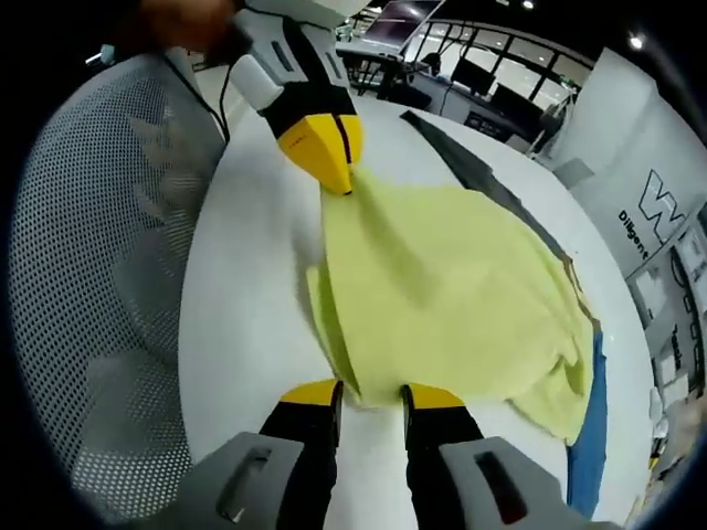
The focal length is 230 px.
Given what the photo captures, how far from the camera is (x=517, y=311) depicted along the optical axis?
0.574 ft

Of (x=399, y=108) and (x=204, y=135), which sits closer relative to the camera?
(x=204, y=135)

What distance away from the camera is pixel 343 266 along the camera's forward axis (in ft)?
0.476

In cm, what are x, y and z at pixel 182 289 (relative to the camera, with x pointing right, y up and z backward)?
(-12.3, -0.9, -12.1)

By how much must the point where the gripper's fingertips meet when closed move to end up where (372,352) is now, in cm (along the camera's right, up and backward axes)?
(-0.8, 1.1, -0.3)

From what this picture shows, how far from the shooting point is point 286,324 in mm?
131

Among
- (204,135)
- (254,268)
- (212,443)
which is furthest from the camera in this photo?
(204,135)

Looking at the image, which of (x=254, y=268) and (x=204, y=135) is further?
(x=204, y=135)

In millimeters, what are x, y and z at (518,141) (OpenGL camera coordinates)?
(1546, 1364, -1712)

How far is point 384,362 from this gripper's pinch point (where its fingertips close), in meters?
0.005

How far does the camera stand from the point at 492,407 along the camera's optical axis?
0.132 meters

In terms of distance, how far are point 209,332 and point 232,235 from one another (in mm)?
76

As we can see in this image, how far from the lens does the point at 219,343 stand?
0.112 metres

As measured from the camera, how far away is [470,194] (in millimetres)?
262

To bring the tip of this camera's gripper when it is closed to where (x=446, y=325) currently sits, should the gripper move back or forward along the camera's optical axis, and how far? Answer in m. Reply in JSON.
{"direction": "forward", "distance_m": 0.024}

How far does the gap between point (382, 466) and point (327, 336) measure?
85 millimetres

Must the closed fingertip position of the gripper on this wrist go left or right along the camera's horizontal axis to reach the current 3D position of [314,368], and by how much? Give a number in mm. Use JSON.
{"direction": "left", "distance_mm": 41}

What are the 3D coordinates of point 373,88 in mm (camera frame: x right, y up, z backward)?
(122, 3096, -2955)

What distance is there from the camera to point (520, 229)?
26.0cm

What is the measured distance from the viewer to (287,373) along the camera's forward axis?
0.381ft

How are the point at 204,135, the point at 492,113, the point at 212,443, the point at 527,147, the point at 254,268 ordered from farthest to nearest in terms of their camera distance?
the point at 527,147, the point at 492,113, the point at 204,135, the point at 254,268, the point at 212,443

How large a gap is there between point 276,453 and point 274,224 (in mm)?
157

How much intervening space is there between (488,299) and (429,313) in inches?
2.47

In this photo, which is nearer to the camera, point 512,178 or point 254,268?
point 254,268

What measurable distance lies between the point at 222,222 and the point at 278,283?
0.247ft

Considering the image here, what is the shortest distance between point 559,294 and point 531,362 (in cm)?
14.0

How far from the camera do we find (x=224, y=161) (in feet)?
0.646
